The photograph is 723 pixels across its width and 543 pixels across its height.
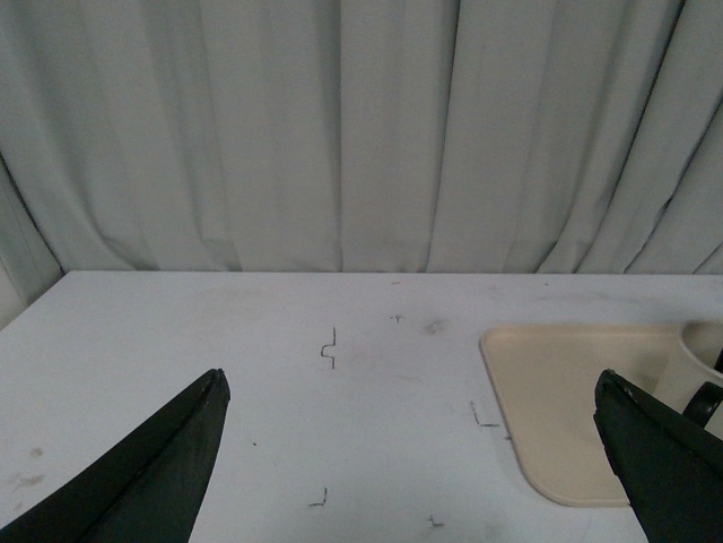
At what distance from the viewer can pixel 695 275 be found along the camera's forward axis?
0.649 m

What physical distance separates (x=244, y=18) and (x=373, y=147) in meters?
0.183

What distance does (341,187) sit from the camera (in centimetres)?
54.8

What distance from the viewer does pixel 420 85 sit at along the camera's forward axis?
0.479 meters

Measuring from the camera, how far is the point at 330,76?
481 millimetres

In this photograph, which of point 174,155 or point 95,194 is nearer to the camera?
point 174,155

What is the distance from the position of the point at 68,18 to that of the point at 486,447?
0.573 meters

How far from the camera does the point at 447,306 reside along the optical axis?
0.575m

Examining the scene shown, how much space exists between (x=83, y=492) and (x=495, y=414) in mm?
409

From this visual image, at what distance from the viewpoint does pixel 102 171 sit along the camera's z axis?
542mm

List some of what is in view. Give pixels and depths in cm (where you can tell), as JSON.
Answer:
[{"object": "mug", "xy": [707, 344], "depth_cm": 40.5}, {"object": "plate", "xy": [566, 390]}]

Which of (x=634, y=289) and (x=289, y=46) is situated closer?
(x=289, y=46)

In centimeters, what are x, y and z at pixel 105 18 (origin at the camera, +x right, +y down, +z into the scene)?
(-24.9, -25.3, 43.5)

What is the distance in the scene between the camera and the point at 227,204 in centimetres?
56.3

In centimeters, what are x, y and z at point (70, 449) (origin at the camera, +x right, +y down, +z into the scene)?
(-25.2, 14.9, 38.8)

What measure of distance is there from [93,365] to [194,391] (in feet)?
1.543

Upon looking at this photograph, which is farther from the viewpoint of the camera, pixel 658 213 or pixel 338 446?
pixel 658 213

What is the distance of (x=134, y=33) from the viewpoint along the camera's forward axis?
0.443 metres
